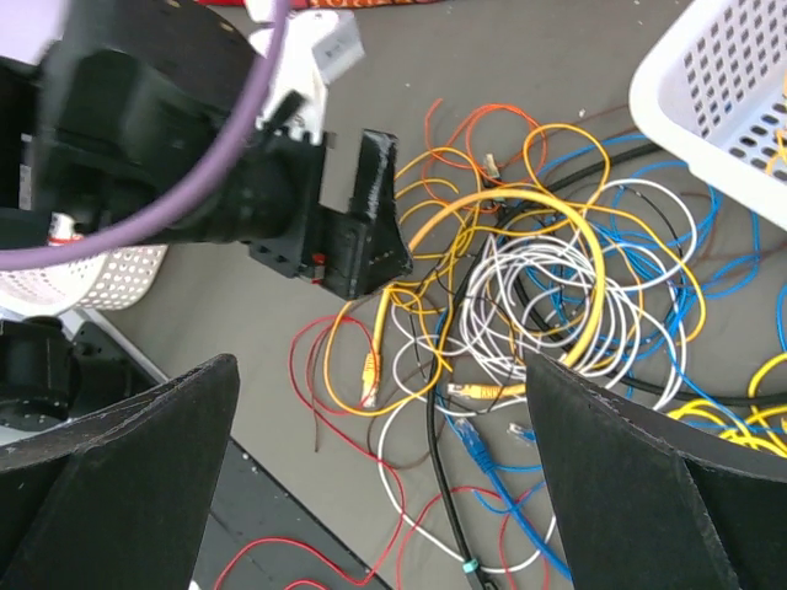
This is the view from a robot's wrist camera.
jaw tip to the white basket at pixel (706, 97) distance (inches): 11.9
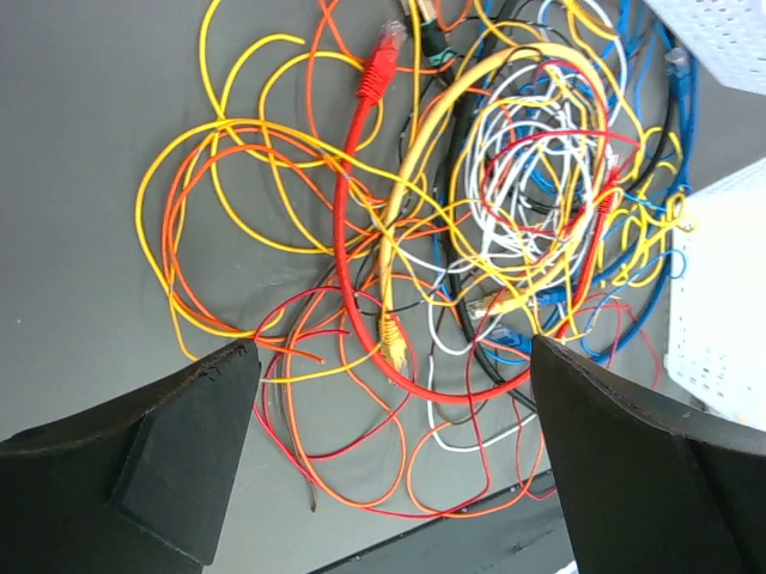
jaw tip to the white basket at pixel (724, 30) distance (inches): 12.7
